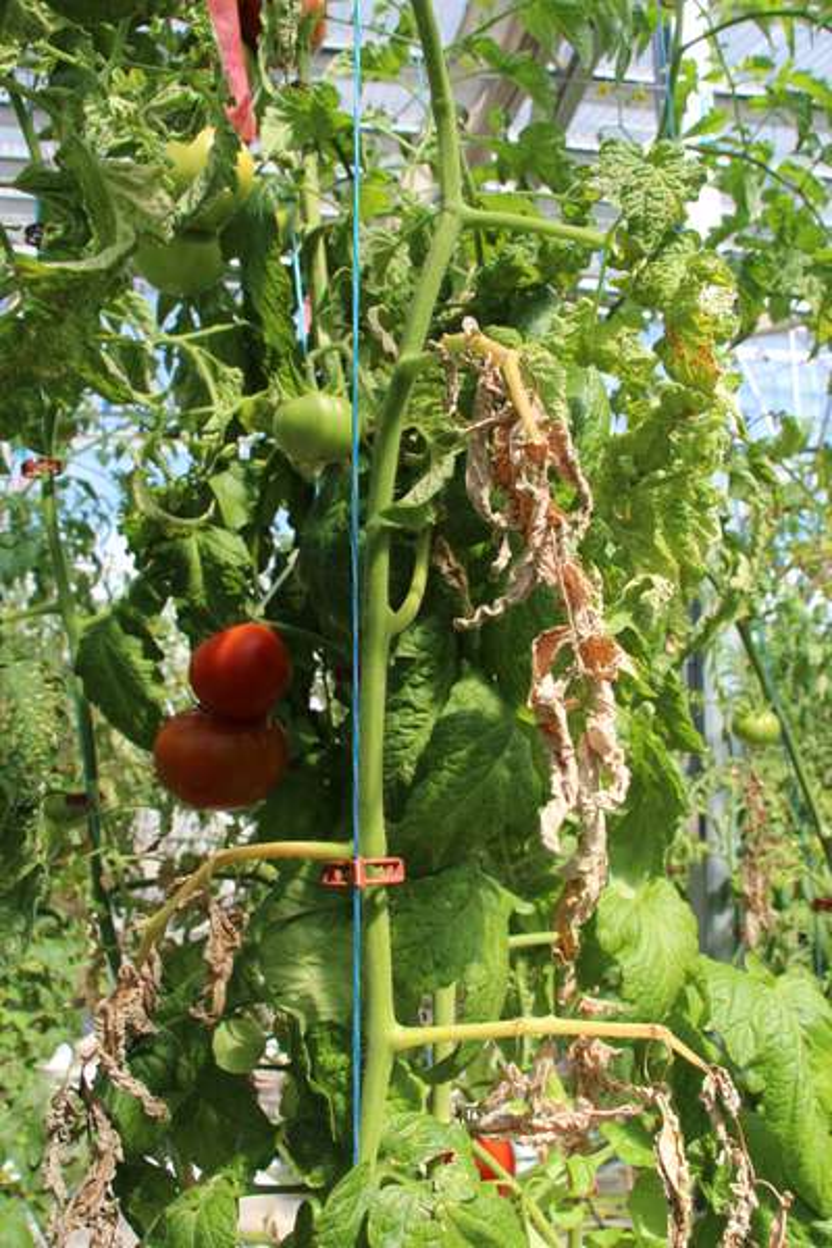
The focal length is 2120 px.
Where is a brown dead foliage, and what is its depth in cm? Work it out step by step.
Pixel: (568, 645)
Opposite edges: (469, 321), (568, 995)
Apparent size = √((568 - 469)² + (995 - 321)²) = 681 px
Real size ≈ 33.9 cm
Depth = focal length × real size / apparent size = 2120 × 33.9 / 681 = 105.5 cm
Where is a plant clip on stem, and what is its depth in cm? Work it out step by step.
Pixel: (362, 872)
Opposite edges: (321, 876), (404, 870)
Apparent size = √((404 - 321)² + (876 - 870)²) = 83 px
Real size ≈ 4.3 cm
Depth = focal length × real size / apparent size = 2120 × 4.3 / 83 = 109.8 cm
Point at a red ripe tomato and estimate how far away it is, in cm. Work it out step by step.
Pixel: (219, 760)
Opposite edges: (154, 756), (286, 764)
Apparent size = √((286 - 154)² + (764 - 756)²) = 132 px
Real size ≈ 7.5 cm
Depth = focal length × real size / apparent size = 2120 × 7.5 / 132 = 120.5 cm
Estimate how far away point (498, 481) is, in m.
1.081
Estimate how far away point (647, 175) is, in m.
1.119
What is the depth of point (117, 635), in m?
1.301
